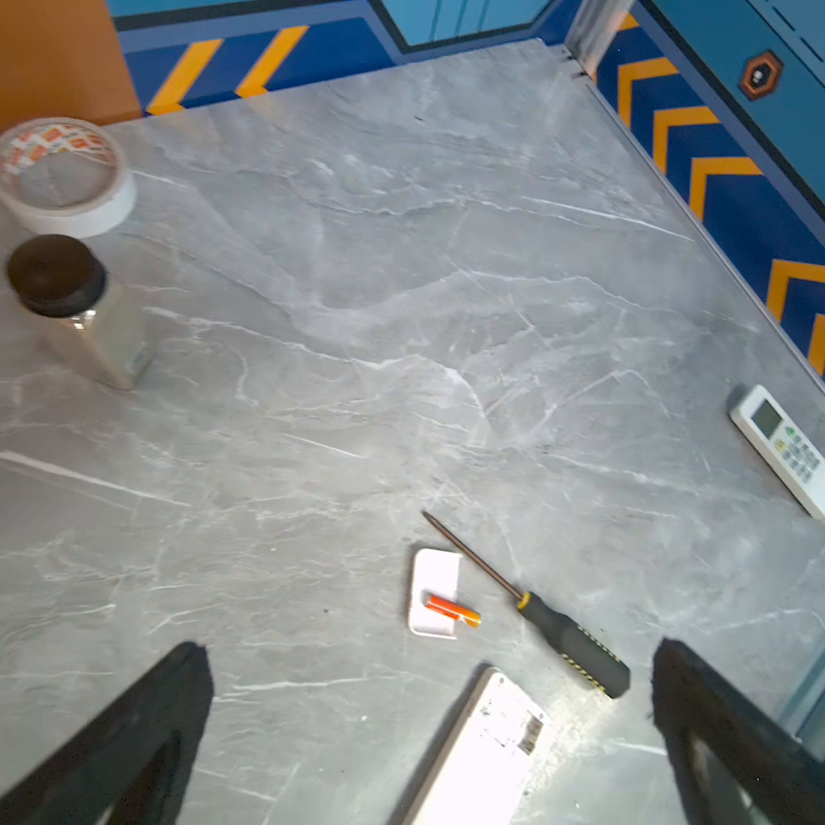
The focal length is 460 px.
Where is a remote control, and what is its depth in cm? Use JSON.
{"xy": [492, 743], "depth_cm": 31.3}
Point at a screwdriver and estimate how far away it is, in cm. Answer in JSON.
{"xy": [561, 636], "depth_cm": 34.4}
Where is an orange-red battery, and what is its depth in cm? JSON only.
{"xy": [453, 610], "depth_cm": 33.8}
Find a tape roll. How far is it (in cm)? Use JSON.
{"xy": [61, 176], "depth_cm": 37.9}
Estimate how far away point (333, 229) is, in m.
0.434
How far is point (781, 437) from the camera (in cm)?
47.5
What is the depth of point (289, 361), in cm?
38.0
